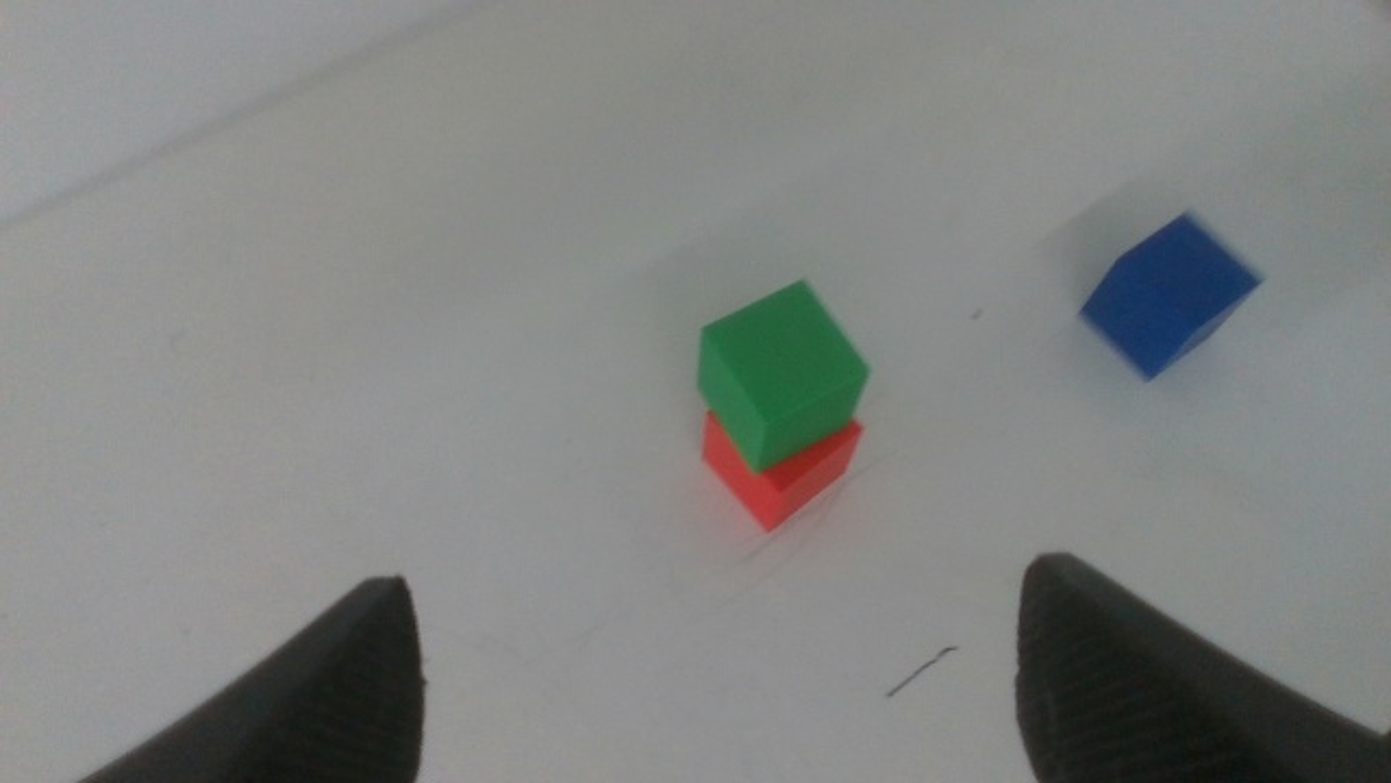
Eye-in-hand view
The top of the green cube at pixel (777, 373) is 11.5 cm above the work surface.
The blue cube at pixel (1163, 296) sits 45.3 cm from the camera.
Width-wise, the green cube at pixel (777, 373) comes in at 6.2 cm.
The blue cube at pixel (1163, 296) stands 6.8 cm high.
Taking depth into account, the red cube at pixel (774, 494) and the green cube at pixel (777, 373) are 6.7 cm apart.
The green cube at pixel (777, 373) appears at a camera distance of 37.6 cm.
